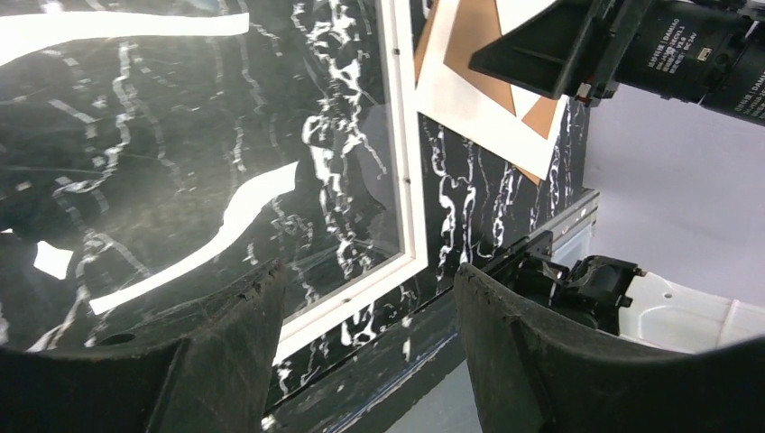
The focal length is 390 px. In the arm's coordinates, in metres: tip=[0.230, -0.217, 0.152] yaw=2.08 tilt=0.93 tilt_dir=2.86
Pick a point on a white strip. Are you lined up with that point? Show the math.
White strip: pixel (35, 32)
Spot straight below the gripper: (219, 204)
Gap right in the picture: about -0.073 m
Gap up in the picture: about 0.091 m
Picture right, in the arm's axes = (cos(yaw), sin(yaw)) = (cos(2.08), sin(2.08)) = (-0.487, 0.873)
Picture up, in the arm's axes = (-sin(yaw), cos(yaw)) = (-0.873, -0.487)
Move = gap right * picture right + gap up * picture up = -0.073 * (-0.487, 0.873) + 0.091 * (-0.873, -0.487) = (-0.044, -0.108) m
Goal = tip + move = (0.230, -0.217) + (-0.044, -0.108) = (0.186, -0.325) m
Distance to move = sqrt((-0.044)^2 + (-0.108)^2) = 0.117 m
Lined up (within 0.02 m)? 0.117 >= 0.02, so no
